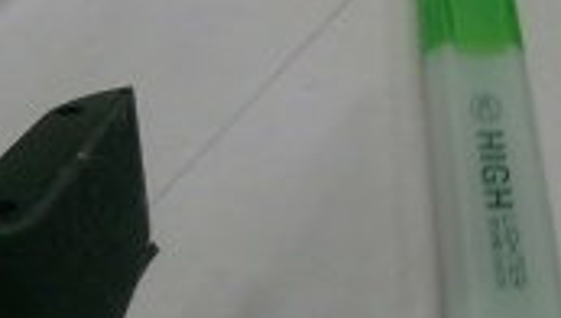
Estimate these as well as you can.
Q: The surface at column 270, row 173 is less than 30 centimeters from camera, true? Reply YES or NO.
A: YES.
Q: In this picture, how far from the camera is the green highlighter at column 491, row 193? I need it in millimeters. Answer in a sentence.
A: The z-distance from the camera to the green highlighter at column 491, row 193 is 148 millimeters.
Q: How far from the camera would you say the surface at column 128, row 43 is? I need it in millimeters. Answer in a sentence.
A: Looking through the camera, the surface at column 128, row 43 is about 181 millimeters away.
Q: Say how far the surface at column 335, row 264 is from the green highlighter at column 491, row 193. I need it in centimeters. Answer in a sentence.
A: A string stretched from the surface at column 335, row 264 to the green highlighter at column 491, row 193 would measure 3.8 centimeters.
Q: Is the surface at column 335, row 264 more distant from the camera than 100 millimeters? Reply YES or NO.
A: YES.
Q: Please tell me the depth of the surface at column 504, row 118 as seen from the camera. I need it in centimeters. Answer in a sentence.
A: The range from the camera to the surface at column 504, row 118 is 15.7 centimeters.
